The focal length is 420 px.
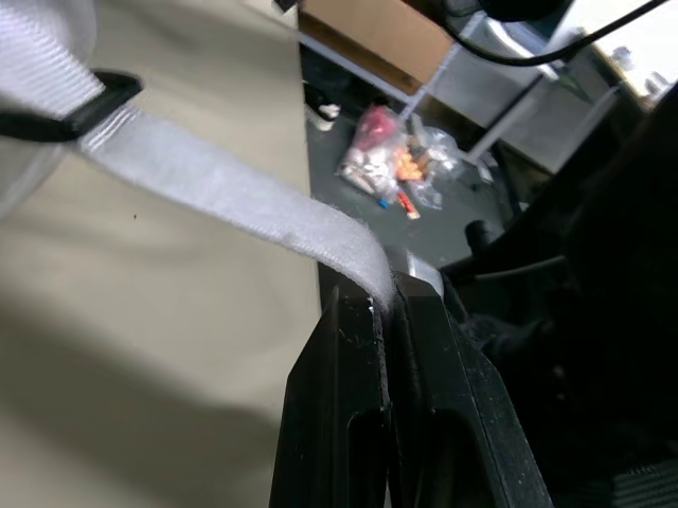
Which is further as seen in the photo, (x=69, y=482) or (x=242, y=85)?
(x=242, y=85)

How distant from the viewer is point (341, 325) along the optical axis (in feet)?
0.226

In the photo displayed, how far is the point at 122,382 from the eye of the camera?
104 millimetres

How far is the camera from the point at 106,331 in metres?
0.110

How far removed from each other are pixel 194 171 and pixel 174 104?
0.127m

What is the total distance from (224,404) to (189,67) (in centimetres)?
16.1

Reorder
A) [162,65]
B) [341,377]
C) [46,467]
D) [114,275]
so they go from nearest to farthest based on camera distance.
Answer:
1. [341,377]
2. [46,467]
3. [114,275]
4. [162,65]

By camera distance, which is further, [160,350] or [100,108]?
[160,350]

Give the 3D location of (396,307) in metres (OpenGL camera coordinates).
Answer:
(0.010, -0.010, -0.076)

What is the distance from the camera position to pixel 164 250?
13.4 centimetres

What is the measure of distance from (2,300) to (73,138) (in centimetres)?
6.3

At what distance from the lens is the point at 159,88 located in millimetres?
177

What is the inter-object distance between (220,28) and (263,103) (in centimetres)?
6.2

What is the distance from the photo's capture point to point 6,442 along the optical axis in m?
0.087

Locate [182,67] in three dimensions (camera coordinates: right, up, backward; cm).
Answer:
(-7.5, 8.9, -19.5)

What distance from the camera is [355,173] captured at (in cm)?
146.9

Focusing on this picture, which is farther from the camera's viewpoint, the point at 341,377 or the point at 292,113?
the point at 292,113

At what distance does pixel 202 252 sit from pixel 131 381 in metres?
0.049

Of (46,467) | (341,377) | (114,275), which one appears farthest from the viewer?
(114,275)

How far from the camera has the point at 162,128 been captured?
0.232 ft

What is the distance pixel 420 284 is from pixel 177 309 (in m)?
0.079

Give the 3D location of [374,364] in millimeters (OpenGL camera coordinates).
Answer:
(5, -17, -63)

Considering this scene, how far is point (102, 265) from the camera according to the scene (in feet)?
0.392
